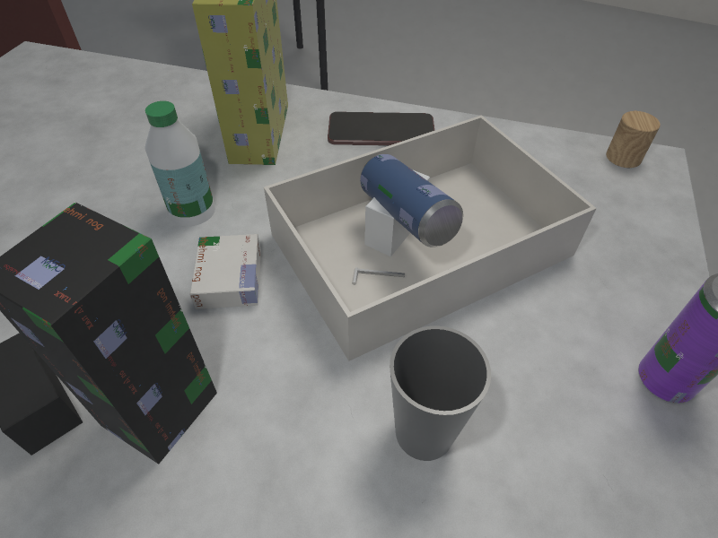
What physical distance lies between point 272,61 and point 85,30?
2176mm

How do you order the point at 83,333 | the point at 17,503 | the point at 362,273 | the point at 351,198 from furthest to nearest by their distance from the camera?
the point at 351,198, the point at 362,273, the point at 17,503, the point at 83,333

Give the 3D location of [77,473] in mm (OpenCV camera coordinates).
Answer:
(-240, 175, 442)

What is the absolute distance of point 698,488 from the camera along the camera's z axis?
1.436 feet

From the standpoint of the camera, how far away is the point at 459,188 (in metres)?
0.683

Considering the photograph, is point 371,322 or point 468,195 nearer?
point 371,322

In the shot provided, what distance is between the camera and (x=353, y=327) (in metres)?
0.475

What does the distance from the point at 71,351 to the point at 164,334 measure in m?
0.080

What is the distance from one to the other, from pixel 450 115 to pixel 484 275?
36.3cm

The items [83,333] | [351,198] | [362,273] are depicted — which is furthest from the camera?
[351,198]

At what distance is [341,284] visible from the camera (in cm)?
57.6

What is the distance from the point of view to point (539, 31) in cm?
236.8

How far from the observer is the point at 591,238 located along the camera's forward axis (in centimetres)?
62.9

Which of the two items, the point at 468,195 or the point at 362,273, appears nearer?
the point at 362,273

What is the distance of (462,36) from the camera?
2.334m

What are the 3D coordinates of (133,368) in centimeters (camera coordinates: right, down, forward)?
(-15.9, 7.1, 36.7)

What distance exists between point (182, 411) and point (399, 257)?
0.941 ft

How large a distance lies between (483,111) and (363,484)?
174.8 cm

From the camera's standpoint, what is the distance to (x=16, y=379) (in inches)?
17.44

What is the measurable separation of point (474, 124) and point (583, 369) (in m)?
0.333

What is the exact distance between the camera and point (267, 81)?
64.9 centimetres

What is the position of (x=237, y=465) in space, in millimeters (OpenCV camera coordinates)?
(-105, 170, 447)

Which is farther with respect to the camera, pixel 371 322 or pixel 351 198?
pixel 351 198
